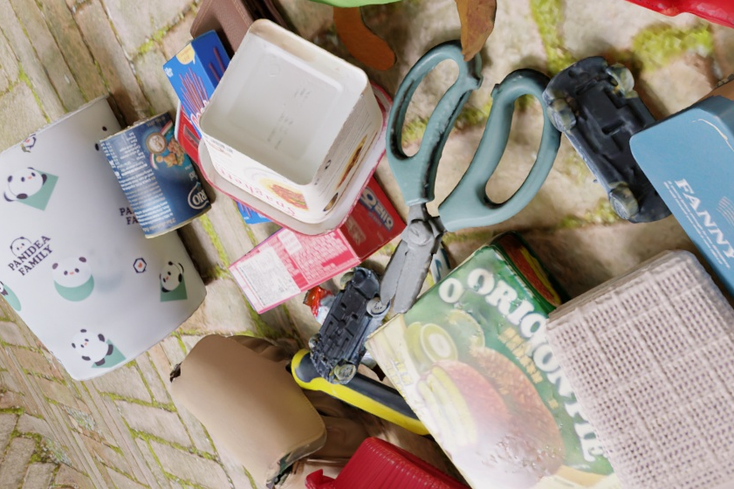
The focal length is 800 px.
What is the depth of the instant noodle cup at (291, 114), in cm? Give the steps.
Edges: (217, 86), (372, 171)
Actual size ≈ 11.3 cm
Size in the image = √((372 - 217)² + (171 - 86)²) = 177 px
Depth = focal length · actual size / size in the image = 800 · 11.3 / 177 = 51.1 cm
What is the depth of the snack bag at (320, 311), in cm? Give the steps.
Edges: (325, 282), (374, 378)
Actual size ≈ 9.7 cm
Size in the image = √((374 - 325)² + (378 - 282)²) = 108 px
Depth = focal length · actual size / size in the image = 800 · 9.7 / 108 = 71.9 cm
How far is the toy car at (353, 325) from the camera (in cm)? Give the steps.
Edges: (374, 272), (323, 378)
Actual size ≈ 9.9 cm
Size in the image = √((374 - 323)² + (378 - 272)²) = 118 px
Depth = focal length · actual size / size in the image = 800 · 9.9 / 118 = 67.1 cm
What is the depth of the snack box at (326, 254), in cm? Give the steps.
Edges: (241, 290), (394, 205)
Actual size ≈ 14.8 cm
Size in the image = √((394 - 241)² + (290 - 205)²) = 175 px
Depth = focal length · actual size / size in the image = 800 · 14.8 / 175 = 67.7 cm
